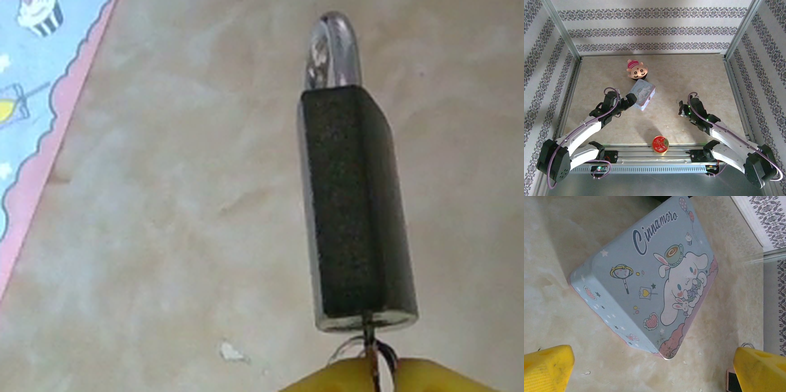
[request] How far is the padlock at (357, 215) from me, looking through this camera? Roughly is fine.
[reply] 88 mm
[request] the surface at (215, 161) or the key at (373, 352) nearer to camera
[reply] The key at (373, 352)
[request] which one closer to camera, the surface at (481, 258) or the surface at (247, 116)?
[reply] The surface at (481, 258)
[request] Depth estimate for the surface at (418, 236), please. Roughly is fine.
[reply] 194 mm
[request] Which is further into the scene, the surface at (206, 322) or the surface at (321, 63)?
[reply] The surface at (206, 322)
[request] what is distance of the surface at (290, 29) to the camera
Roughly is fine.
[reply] 232 mm
